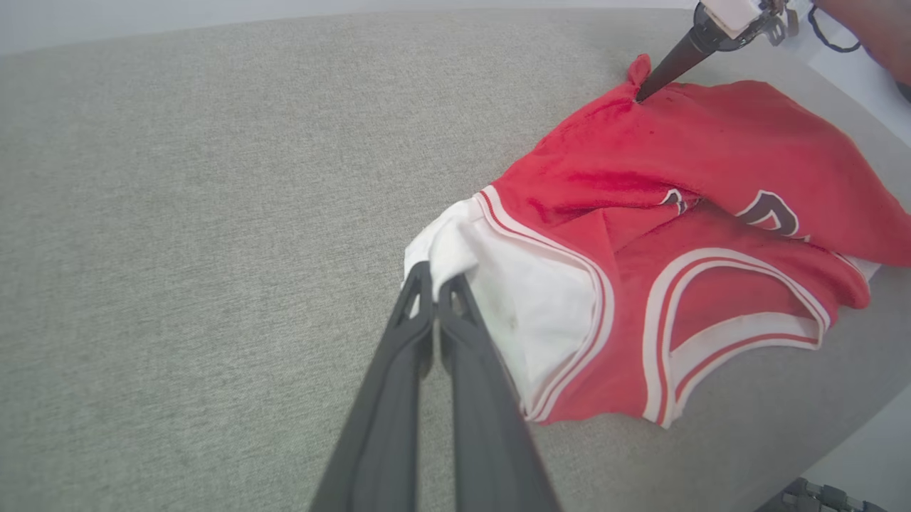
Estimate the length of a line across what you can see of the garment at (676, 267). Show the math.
Physical size ≈ 19.4 cm
Opposite edges: (562, 123), (743, 351)
Apparent size = √((743 − 562)² + (351 − 123)²) = 291 px
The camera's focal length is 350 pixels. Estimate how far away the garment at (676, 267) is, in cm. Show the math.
Depth = focal length × physical size / apparent size = 350 × 19.4 / 291 = 23.3 cm
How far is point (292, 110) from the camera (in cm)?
25.3
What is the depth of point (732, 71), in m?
0.379
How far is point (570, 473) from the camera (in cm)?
16.8
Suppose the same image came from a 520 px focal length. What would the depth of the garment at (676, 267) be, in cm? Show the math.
Depth = focal length × physical size / apparent size = 520 × 19.4 / 291 = 34.7 cm
